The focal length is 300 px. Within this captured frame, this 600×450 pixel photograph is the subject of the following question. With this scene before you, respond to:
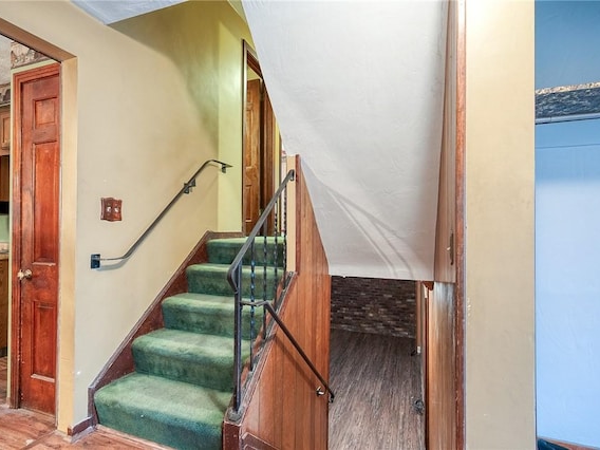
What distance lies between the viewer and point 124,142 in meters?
1.99

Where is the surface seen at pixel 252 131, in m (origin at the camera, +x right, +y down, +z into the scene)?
(-0.66, -1.31, 4.24)

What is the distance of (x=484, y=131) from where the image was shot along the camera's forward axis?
80 centimetres

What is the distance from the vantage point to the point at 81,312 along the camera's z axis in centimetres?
173

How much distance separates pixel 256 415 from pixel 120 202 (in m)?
1.51

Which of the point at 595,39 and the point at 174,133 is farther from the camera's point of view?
the point at 174,133

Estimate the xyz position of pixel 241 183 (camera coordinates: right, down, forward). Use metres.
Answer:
(-0.66, -0.47, 3.43)

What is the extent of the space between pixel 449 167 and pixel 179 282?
6.95 ft

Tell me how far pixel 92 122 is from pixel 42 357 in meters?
1.45

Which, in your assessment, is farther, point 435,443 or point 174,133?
point 174,133

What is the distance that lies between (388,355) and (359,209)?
4.64 m

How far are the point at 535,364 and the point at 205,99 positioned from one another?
2981 millimetres

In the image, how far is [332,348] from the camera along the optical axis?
6.08 metres

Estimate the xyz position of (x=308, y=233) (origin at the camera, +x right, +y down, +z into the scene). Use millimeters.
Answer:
(68, 65, 2175)

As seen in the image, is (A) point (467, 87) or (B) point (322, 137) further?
(B) point (322, 137)

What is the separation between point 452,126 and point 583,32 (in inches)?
15.9

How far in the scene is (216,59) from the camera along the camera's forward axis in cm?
301

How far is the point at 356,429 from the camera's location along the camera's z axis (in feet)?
11.7

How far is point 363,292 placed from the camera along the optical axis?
6.91 meters

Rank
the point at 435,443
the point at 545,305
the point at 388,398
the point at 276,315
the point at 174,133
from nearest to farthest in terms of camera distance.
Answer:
the point at 545,305
the point at 276,315
the point at 435,443
the point at 174,133
the point at 388,398

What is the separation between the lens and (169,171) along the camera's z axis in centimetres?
239

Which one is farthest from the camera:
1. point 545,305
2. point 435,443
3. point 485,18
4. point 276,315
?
point 435,443

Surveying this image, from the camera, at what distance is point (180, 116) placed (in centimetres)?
251
